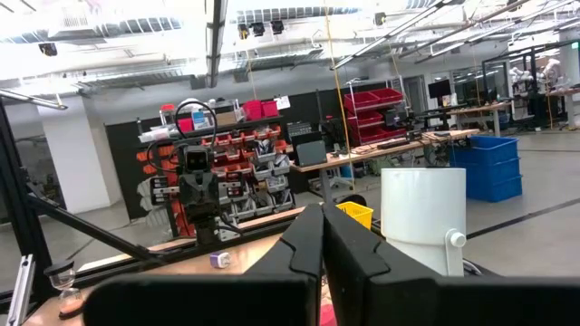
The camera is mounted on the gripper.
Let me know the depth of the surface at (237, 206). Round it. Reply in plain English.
From the viewpoint of this photo, the surface at (237, 206) is 237 cm away.

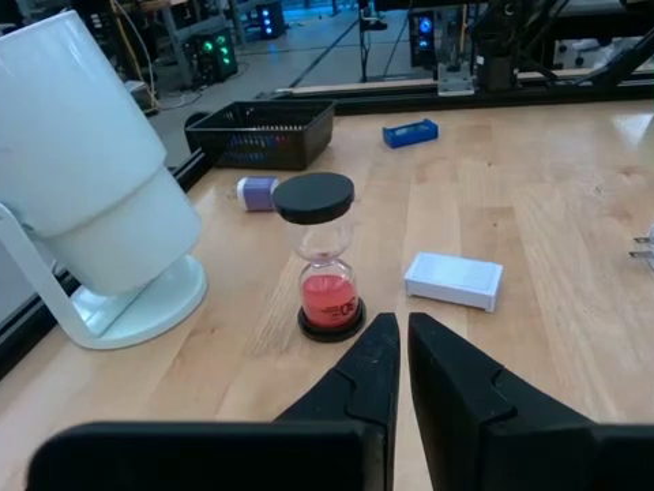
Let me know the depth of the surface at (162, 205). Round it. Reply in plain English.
From the viewpoint of this photo, the surface at (162, 205) is 29 cm away.

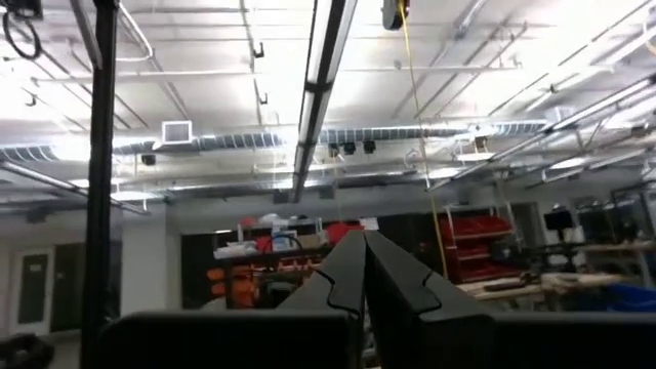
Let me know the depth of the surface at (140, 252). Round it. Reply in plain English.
From the viewpoint of this photo, the surface at (140, 252) is 410 cm away.

